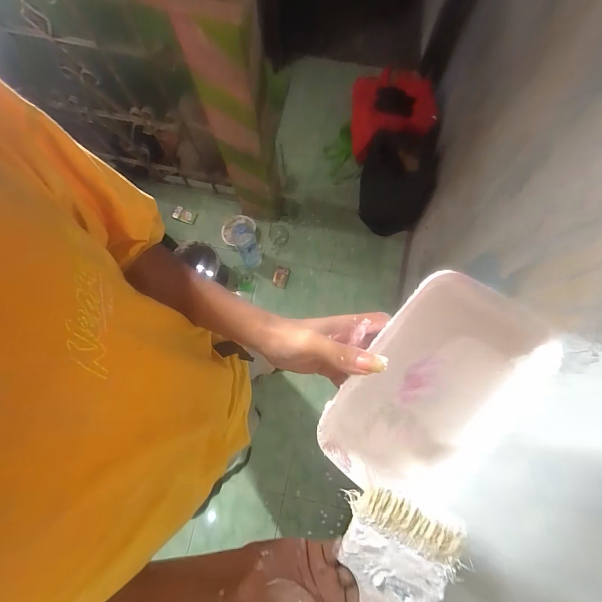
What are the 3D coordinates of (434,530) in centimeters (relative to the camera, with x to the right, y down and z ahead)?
(9.7, 16.7, 24.2)

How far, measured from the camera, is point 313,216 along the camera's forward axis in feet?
4.863

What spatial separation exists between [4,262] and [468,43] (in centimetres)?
172.2

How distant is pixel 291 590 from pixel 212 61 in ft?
3.112

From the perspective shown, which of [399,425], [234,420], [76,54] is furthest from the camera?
[76,54]

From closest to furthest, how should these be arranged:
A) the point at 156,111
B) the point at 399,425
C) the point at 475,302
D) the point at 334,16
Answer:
1. the point at 475,302
2. the point at 399,425
3. the point at 156,111
4. the point at 334,16

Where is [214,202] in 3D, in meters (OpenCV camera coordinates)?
(-0.377, -0.429, 1.447)

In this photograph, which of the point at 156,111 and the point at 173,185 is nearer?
the point at 156,111

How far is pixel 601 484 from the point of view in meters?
0.369

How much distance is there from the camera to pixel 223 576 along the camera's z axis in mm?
279

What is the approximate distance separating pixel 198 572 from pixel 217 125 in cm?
108.7

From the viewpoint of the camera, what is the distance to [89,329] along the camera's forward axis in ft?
0.634

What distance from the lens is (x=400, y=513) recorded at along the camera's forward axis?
0.809ft

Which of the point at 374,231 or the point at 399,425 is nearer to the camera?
the point at 399,425

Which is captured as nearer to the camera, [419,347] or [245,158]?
[419,347]

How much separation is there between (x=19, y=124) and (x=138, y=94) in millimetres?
925

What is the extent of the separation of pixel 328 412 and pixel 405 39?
5.705 ft

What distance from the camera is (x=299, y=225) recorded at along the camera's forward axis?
4.828 ft

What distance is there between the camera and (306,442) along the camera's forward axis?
128.0cm

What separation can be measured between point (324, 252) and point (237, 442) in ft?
3.573

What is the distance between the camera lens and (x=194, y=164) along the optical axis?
54.65 inches

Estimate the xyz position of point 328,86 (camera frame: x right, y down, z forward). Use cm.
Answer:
(13.2, -101.9, 157.7)

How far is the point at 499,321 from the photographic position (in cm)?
29.5
